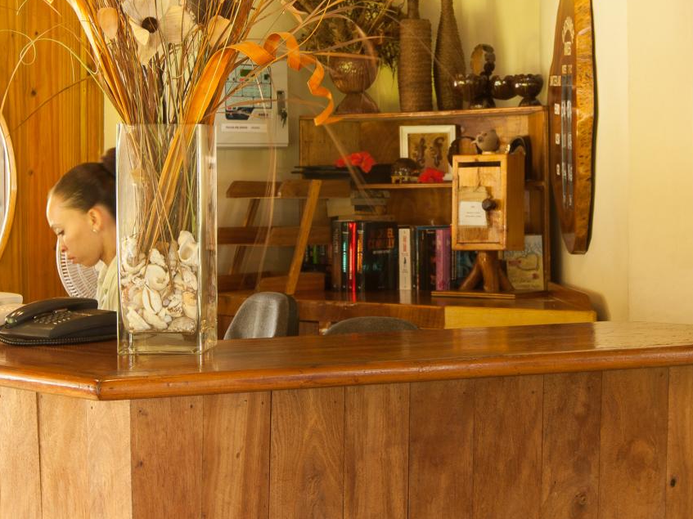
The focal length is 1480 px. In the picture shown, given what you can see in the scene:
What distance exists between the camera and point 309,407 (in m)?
2.43

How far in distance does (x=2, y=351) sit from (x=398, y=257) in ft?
10.3

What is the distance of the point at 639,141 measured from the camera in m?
4.36

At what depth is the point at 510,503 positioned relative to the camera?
257 cm

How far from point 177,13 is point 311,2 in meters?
3.39

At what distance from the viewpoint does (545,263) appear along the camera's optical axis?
529 centimetres

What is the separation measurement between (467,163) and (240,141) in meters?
1.21

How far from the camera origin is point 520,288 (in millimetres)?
5191

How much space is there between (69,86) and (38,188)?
0.54 m

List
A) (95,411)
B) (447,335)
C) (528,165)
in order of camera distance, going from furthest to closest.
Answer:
(528,165) → (447,335) → (95,411)

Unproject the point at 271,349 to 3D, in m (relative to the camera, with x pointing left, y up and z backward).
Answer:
(0.14, -0.16, -2.75)

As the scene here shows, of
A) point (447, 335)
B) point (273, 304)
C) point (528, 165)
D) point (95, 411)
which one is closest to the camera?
point (95, 411)

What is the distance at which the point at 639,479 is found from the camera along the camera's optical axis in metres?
2.68

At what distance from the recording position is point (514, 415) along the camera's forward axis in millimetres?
2569

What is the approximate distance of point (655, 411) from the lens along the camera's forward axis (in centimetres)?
269

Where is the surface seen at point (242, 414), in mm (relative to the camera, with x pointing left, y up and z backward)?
(163, -246, -2390)

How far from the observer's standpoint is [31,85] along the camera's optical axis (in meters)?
5.71

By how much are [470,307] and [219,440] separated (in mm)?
2740

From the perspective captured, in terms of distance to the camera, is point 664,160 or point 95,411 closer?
point 95,411

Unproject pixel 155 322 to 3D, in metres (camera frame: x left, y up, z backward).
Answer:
(0.33, -0.11, -2.63)

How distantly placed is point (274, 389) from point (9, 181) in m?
3.43
